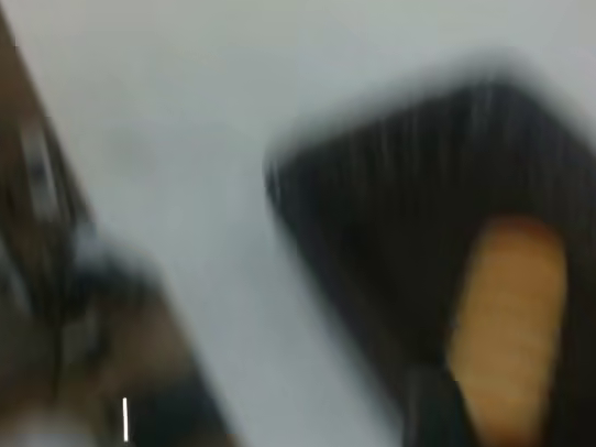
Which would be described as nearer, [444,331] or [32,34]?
[444,331]

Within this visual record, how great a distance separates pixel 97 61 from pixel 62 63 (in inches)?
1.27

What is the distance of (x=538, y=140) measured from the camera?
1.640 ft

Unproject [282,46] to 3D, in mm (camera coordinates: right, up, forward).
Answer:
(-14, 157, 604)

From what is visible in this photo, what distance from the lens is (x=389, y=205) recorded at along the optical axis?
0.507 meters

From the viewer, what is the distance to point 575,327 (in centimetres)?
45.0

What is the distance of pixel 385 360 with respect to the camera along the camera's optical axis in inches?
14.41

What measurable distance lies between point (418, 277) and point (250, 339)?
127mm

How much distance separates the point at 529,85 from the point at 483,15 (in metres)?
0.119

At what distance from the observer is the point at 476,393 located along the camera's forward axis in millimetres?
394

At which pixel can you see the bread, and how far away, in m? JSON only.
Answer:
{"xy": [508, 328], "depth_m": 0.418}

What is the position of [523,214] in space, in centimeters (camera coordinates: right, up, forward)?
(16.3, 0.7, 48.8)

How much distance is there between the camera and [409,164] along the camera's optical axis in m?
0.515

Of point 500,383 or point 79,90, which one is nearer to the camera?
point 500,383

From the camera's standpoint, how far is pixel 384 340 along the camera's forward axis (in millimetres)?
375

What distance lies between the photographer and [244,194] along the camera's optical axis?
1.737ft

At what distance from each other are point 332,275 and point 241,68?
264mm

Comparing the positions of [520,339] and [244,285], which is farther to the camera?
[244,285]
